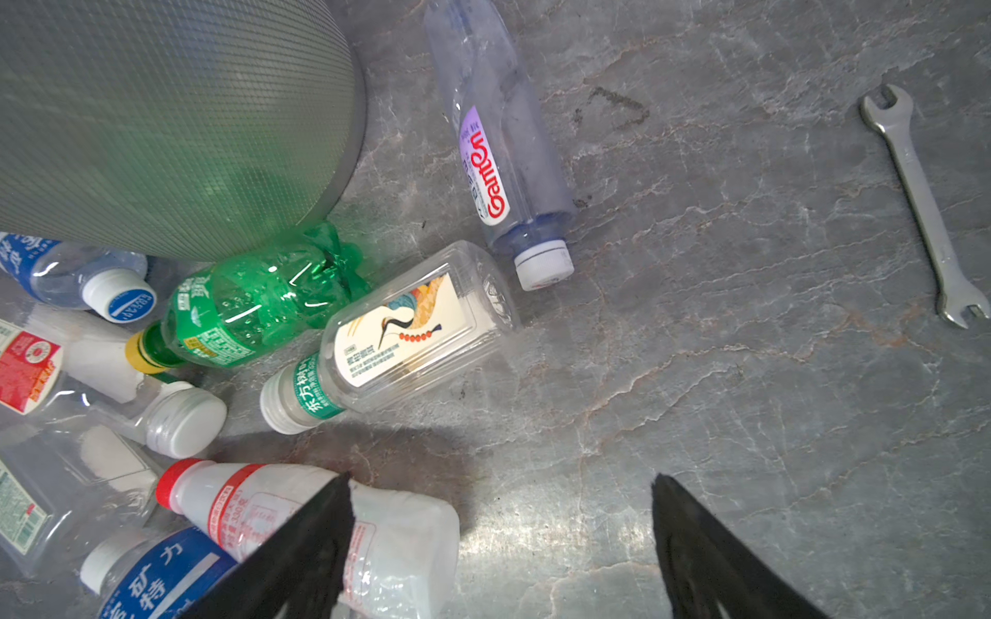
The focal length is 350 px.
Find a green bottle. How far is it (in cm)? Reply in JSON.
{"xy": [242, 306], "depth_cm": 20.1}
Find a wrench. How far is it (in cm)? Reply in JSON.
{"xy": [889, 117], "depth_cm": 20.6}
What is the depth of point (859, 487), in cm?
19.3
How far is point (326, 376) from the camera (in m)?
0.19
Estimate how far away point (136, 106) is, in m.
0.14
